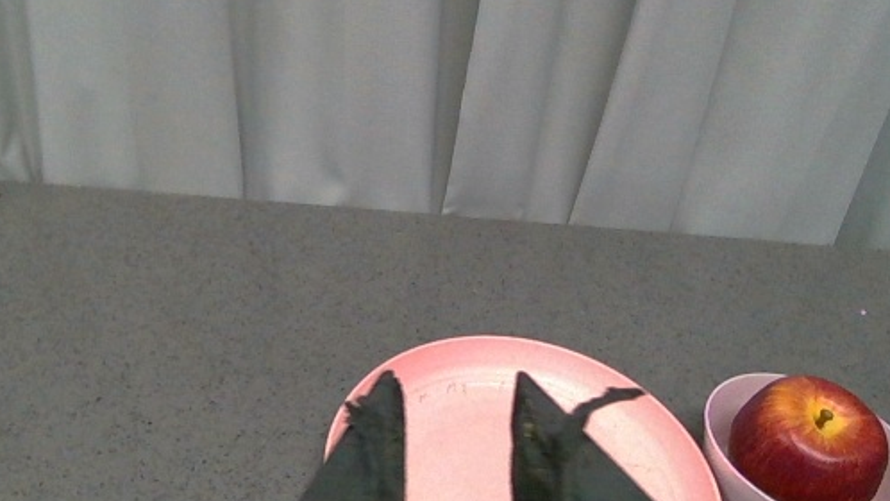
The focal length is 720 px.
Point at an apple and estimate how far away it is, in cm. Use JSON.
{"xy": [806, 441], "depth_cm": 39.6}
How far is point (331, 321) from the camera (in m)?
0.569
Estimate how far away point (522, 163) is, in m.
0.686
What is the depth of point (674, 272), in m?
0.657
